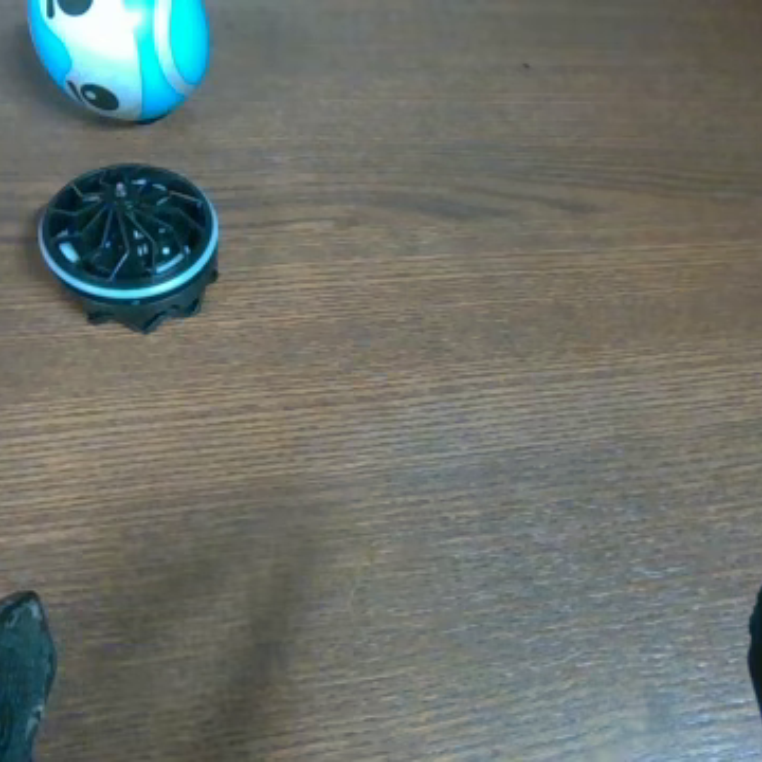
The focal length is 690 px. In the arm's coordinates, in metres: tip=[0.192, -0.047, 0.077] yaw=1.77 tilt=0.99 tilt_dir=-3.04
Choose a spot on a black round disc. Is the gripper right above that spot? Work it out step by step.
Black round disc: pixel (130, 244)
Spot straight below the gripper: (329, 707)
Offset right in the image: about -0.067 m
Offset up in the image: about 0.122 m
Image right, in the arm's axes = (cos(yaw), sin(yaw)) = (cos(1.77), sin(1.77)) = (-0.198, 0.980)
Image up, in the arm's axes = (-sin(yaw), cos(yaw)) = (-0.980, -0.198)
Move = offset right * image right + offset up * image up = -0.067 * (-0.198, 0.980) + 0.122 * (-0.980, -0.198) = (-0.106, -0.090) m
New position = tip + move = (0.192, -0.047) + (-0.106, -0.090) = (0.086, -0.137) m
Distance to move = sqrt((-0.106)^2 + (-0.090)^2) = 0.139 m
Lined up (within 0.02 m)? 0.139 >= 0.02, so no
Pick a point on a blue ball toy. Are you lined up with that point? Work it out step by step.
Blue ball toy: pixel (117, 49)
Spot straight below the gripper: (329, 707)
Offset right in the image: about -0.082 m
Offset up in the image: about 0.190 m
Image right, in the arm's axes = (cos(yaw), sin(yaw)) = (cos(1.77), sin(1.77)) = (-0.198, 0.980)
Image up, in the arm's axes = (-sin(yaw), cos(yaw)) = (-0.980, -0.198)
Move = offset right * image right + offset up * image up = -0.082 * (-0.198, 0.980) + 0.190 * (-0.980, -0.198) = (-0.170, -0.118) m
New position = tip + move = (0.192, -0.047) + (-0.170, -0.118) = (0.022, -0.165) m
Distance to move = sqrt((-0.170)^2 + (-0.118)^2) = 0.207 m
Lined up (within 0.02 m)? 0.207 >= 0.02, so no
